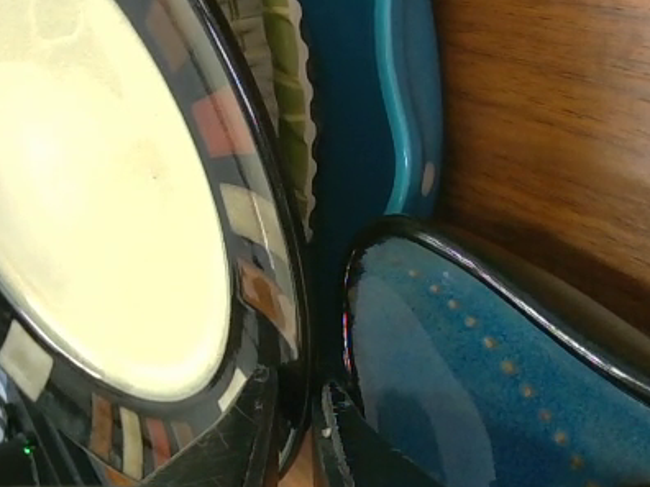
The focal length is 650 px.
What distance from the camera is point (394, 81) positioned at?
0.135 meters

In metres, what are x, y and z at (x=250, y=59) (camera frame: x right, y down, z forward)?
(-0.014, -0.034, 0.123)

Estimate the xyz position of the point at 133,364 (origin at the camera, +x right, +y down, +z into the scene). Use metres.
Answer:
(-0.063, 0.040, 0.207)

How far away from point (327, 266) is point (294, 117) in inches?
1.39

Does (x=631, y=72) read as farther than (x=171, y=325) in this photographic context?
No

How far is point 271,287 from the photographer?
0.429 ft

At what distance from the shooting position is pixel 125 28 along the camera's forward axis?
0.138m

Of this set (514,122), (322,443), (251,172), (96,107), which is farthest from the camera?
(96,107)

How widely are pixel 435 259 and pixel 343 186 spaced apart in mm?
33

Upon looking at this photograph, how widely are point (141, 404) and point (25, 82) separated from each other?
103 mm

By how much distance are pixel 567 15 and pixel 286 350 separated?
8.7 centimetres

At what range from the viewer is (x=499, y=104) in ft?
0.472

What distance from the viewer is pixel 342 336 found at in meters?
0.138

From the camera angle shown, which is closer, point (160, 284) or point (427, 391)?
point (427, 391)

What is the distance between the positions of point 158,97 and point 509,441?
0.341ft

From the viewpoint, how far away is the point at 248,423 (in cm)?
10.4

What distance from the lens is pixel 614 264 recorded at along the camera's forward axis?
125mm

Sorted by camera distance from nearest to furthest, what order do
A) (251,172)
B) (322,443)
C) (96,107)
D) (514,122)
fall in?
(322,443)
(251,172)
(514,122)
(96,107)

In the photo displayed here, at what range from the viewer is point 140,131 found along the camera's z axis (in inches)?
6.33

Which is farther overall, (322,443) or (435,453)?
(435,453)

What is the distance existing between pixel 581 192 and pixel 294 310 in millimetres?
61

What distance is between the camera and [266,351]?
0.144m

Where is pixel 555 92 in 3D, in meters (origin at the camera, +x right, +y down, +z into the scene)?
(0.046, -0.030, 0.134)
